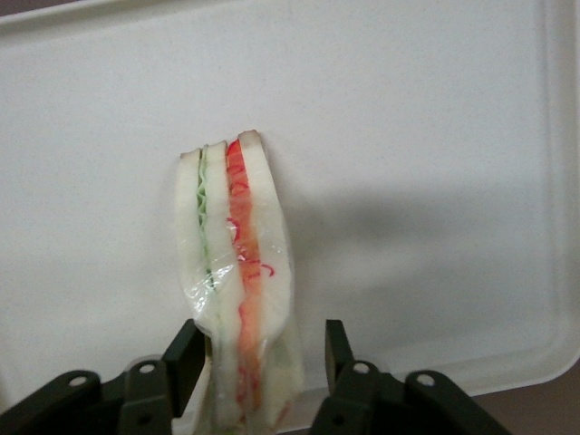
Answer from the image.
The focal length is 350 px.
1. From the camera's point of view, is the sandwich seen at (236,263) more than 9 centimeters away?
yes
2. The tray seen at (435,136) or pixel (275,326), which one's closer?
pixel (275,326)
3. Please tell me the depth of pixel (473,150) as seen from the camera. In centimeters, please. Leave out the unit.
20.5
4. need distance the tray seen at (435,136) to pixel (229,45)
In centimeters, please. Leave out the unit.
12.6
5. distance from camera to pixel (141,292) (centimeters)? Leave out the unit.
21.7
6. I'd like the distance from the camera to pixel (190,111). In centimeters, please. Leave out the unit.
19.7
